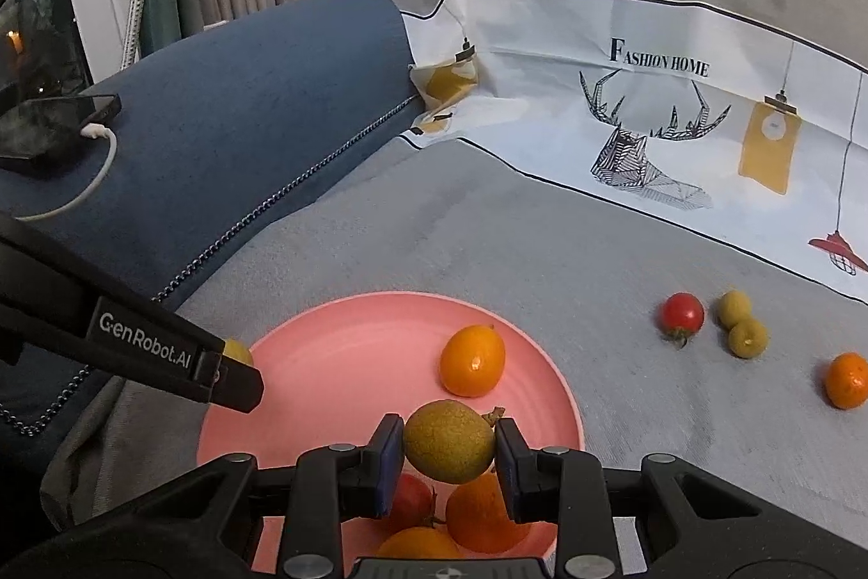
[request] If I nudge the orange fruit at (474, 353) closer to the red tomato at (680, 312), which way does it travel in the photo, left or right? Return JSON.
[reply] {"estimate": "right"}
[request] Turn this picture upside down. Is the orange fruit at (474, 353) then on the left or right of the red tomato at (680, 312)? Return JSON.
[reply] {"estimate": "right"}
